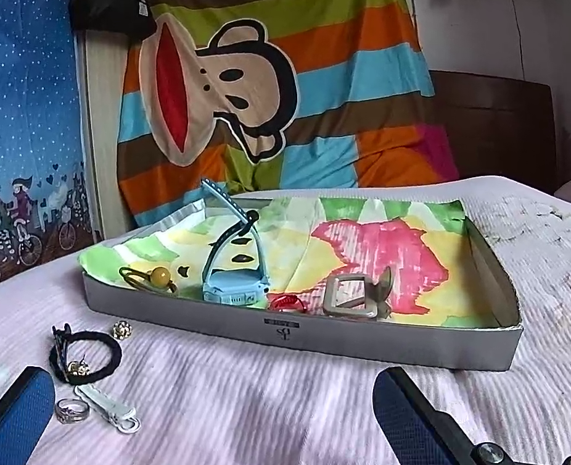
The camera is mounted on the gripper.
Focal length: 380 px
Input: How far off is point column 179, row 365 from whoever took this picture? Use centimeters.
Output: 22.3cm
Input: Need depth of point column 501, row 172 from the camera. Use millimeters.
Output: 1474mm
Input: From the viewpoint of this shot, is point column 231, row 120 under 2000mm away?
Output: yes
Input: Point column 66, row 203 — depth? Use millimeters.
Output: 1055mm
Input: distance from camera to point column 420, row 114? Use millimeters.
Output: 1393mm
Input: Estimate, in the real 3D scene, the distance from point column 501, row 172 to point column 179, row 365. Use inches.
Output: 65.4in
